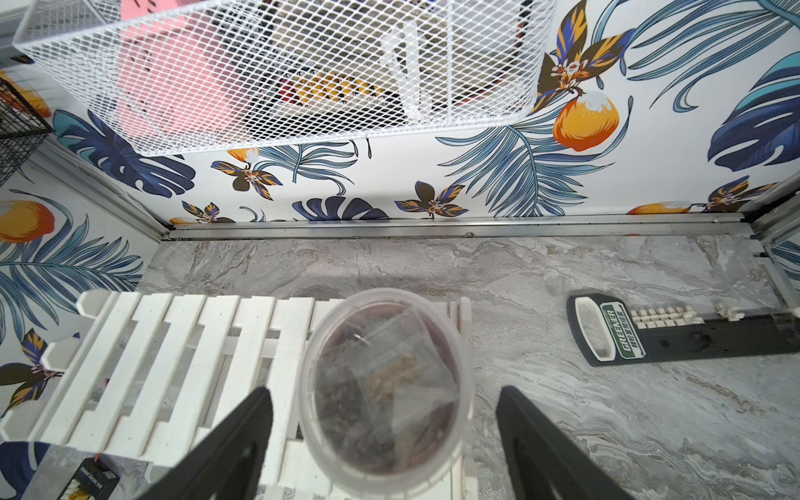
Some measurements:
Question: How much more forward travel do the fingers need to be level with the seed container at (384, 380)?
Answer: 1.2 cm.

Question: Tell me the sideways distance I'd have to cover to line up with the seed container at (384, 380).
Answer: 0.2 cm to the left to line up with the seed container at (384, 380).

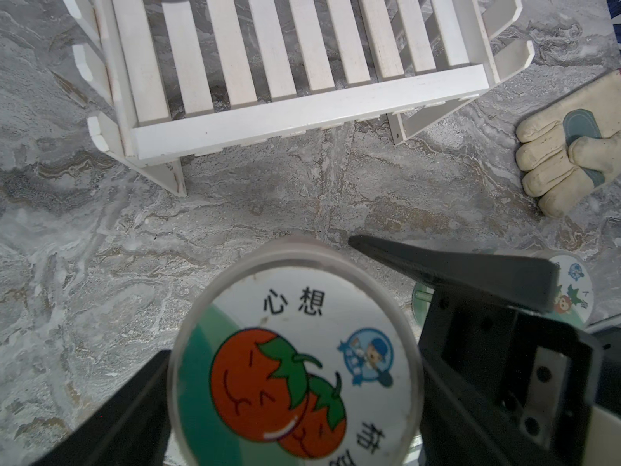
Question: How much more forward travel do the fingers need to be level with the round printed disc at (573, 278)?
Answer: 15.8 cm.

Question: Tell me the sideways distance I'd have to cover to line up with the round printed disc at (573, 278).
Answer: 29.7 cm to the right to line up with the round printed disc at (573, 278).

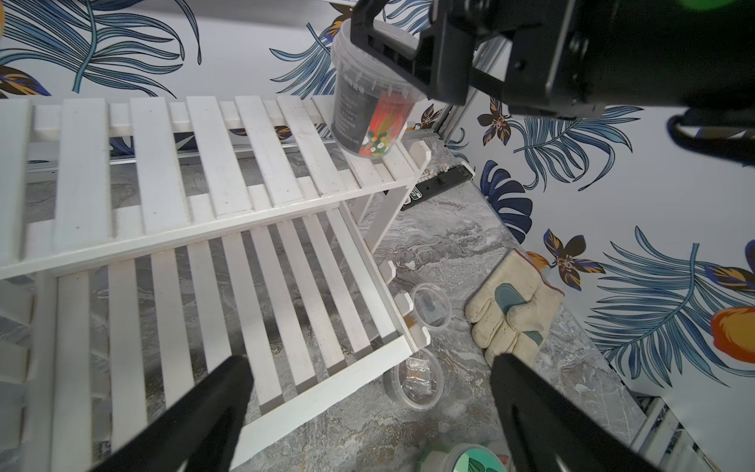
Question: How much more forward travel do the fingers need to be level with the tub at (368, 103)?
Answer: 12.6 cm.

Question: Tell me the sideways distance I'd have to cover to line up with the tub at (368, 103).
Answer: 0.2 cm to the left to line up with the tub at (368, 103).

